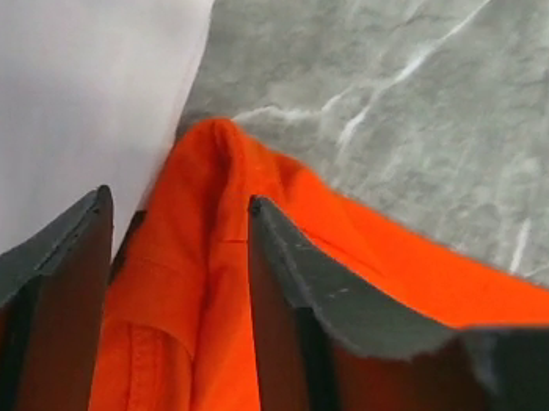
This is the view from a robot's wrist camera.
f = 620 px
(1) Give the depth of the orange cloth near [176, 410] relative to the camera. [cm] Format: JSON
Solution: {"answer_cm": 22.5}
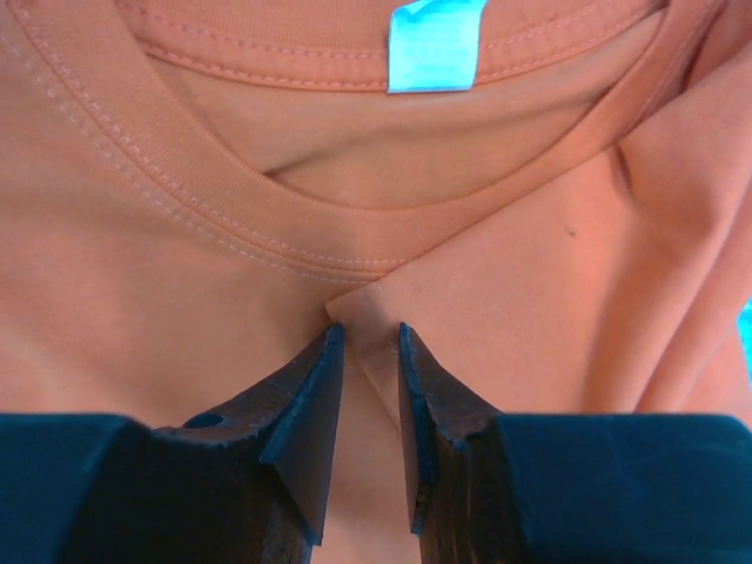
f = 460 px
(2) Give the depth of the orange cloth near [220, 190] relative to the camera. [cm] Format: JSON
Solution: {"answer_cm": 12.6}
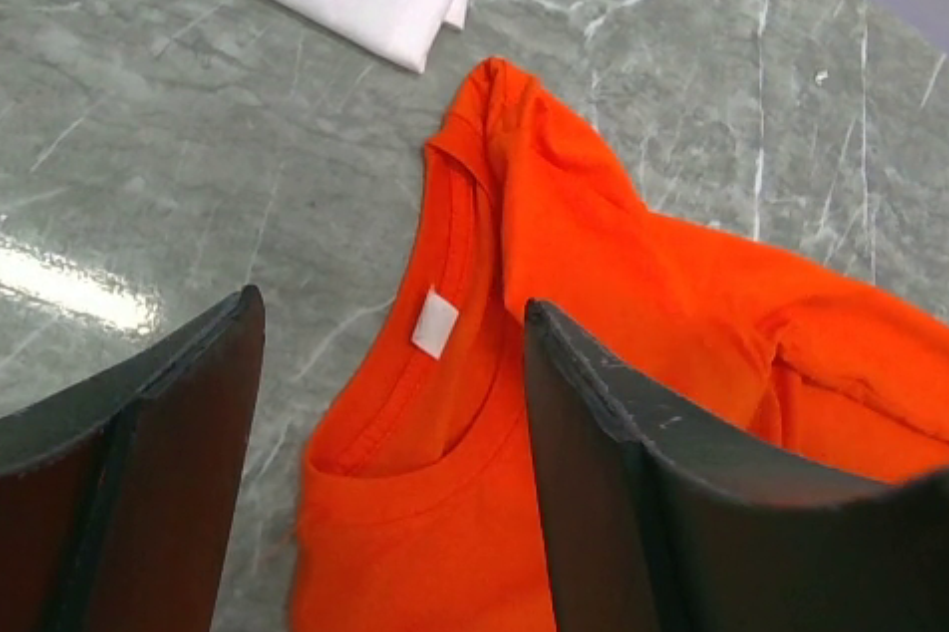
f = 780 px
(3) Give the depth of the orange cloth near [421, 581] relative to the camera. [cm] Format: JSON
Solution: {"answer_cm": 34.3}
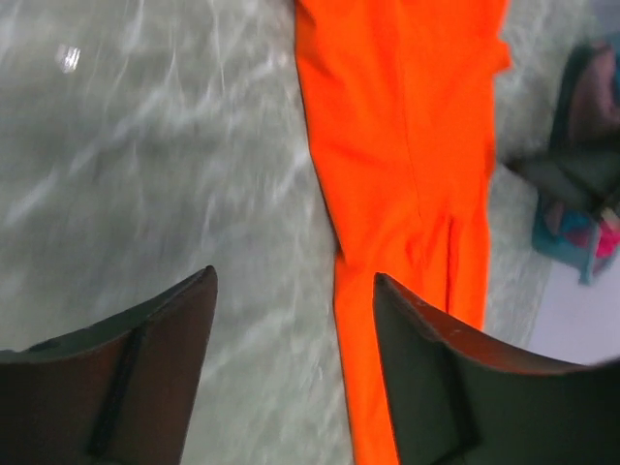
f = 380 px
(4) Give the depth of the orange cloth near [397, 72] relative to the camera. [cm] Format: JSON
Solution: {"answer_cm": 25.1}
